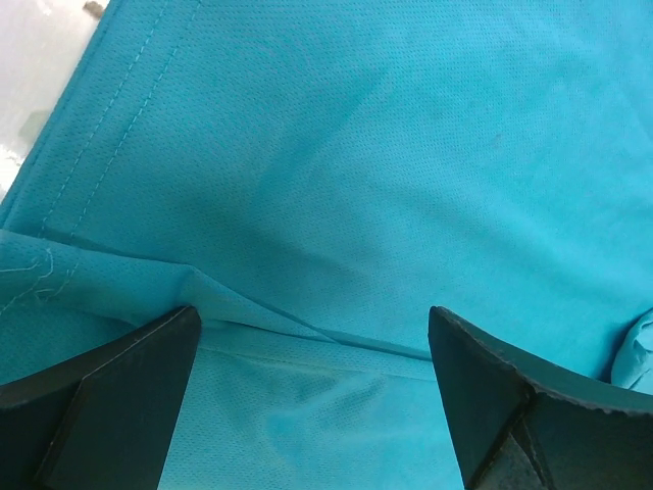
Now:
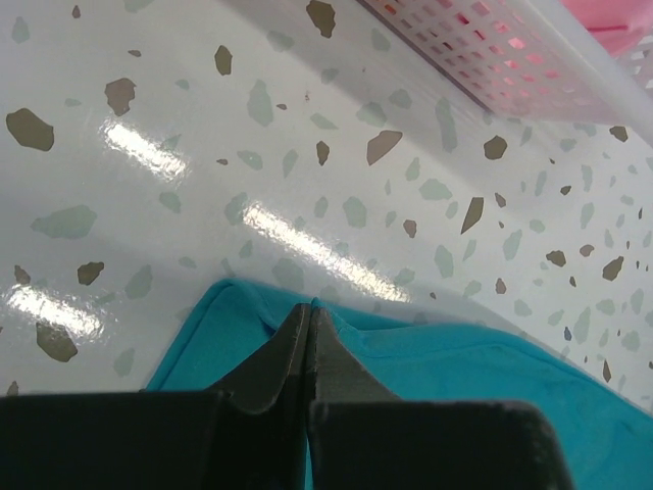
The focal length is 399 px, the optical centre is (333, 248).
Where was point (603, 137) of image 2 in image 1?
out of view
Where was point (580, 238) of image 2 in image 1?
out of view
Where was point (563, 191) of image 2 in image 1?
out of view
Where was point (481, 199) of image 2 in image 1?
out of view
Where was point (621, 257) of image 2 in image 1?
out of view
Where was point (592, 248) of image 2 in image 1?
out of view
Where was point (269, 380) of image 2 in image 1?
on the gripper
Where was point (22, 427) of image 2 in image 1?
on the gripper
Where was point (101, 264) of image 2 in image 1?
out of view
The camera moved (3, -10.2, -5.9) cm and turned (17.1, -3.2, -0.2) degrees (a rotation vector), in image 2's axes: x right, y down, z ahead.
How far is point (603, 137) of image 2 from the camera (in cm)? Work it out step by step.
Same point in image 1: out of view, so can't triangulate
Depth ≈ 28.3 cm
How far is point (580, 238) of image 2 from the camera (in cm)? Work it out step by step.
Same point in image 1: out of view, so can't triangulate
Depth ≈ 28.1 cm
